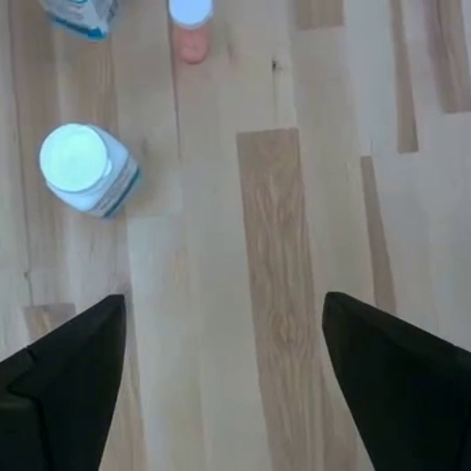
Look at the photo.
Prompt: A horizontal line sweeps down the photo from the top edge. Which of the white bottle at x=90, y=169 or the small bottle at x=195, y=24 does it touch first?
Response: The small bottle.

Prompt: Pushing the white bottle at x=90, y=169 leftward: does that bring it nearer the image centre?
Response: No.

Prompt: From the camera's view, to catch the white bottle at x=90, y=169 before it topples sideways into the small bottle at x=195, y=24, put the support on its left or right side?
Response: Right.

